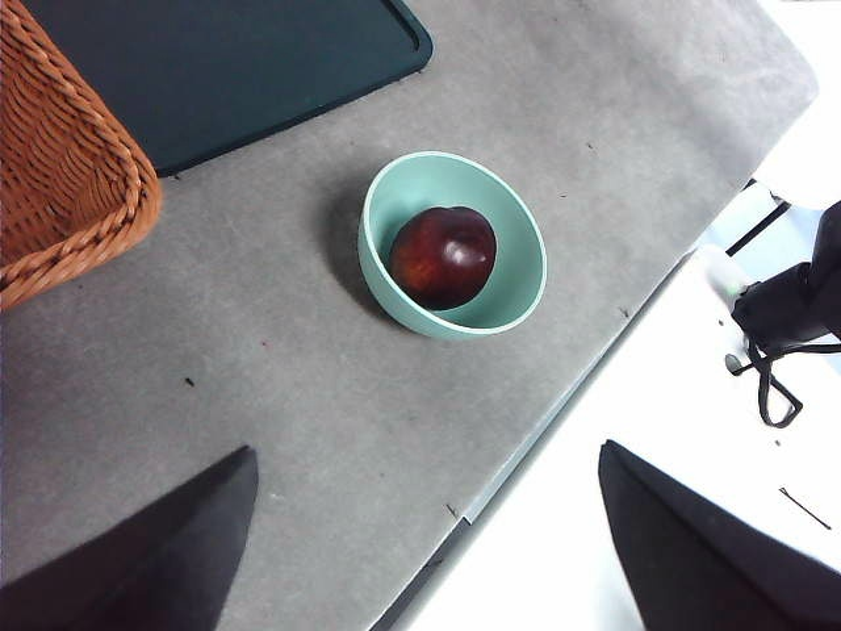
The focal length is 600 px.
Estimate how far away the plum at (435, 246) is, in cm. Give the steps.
Physical size ≈ 5.8 cm
Opposite edges: (409, 220), (478, 289)
Apparent size = √((478 − 409)² + (289 − 220)²) = 98 px
Distance from the camera = focal length × physical size ÷ apparent size = 600 × 5.8 ÷ 98 = 35.5 cm
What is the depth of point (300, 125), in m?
0.40
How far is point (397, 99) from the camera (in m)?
0.45
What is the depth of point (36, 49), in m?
0.27
